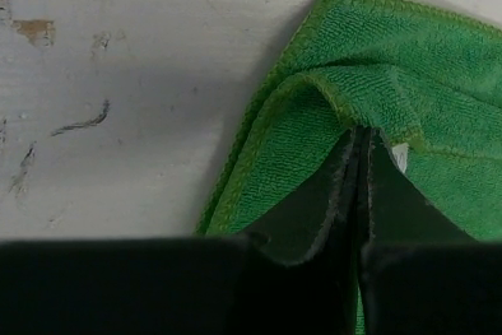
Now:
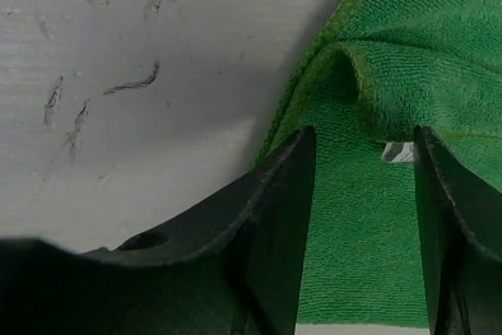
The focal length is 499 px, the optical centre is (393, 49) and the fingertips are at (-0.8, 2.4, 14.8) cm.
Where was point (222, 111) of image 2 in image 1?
[176, 146]
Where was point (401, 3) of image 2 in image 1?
[355, 32]
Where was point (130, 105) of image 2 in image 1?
[80, 144]
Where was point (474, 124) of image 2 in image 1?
[434, 137]
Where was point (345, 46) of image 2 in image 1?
[306, 75]
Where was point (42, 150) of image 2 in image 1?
out of view
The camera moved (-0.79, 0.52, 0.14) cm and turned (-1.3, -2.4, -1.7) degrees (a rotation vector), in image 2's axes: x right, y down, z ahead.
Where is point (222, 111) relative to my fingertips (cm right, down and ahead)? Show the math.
In image 1: (176, 146)
Lens distortion: small, but there's too little parallax to triangulate reliably
Estimated depth: about 15.4 cm
Right of the camera = (x - centre x) * depth / focal length = (222 - 393) * 15.4 / 499 = -5.3 cm
Down from the camera = (y - centre y) * depth / focal length = (111 - 49) * 15.4 / 499 = 1.9 cm
Offset = (right, down, depth) - fingertips = (-5.3, 1.9, 15.4) - (-0.8, 2.4, 14.8) = (-4.5, -0.5, 0.6) cm
Would the fingertips close on that exact spot? maybe
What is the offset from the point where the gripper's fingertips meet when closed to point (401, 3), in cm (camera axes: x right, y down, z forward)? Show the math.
In image 1: (355, 32)
Lens distortion: small
With the camera's turn undone = (355, 32) rotated by (1.3, 2.4, 1.7) degrees = (377, 20)
Disparity in x = 377 - 401 = -24 px
Pixels from centre = 377 - 393 = -16 px
Depth = (focal length * move right - pixels from centre * move ahead) / disparity = (499 * (-0.79) - (-16) * 0.14) / (-24) = (-394.21 - (-2.24)) / (-24) = -391.97 / (-24) = 16.3 cm
Right of the camera = (x - centre x) * depth / focal length = (401 - 393) * 16.3 / 499 = 0.3 cm
Down from the camera = (y - centre y) * depth / focal length = (3 - 49) * 16.3 / 499 = -1.5 cm
Offset = (right, down, depth) - fingertips = (0.3, -1.5, 16.3) - (-0.8, 2.4, 14.8) = (1.1, -3.9, 1.5) cm
Would the fingertips close on that exact spot? no
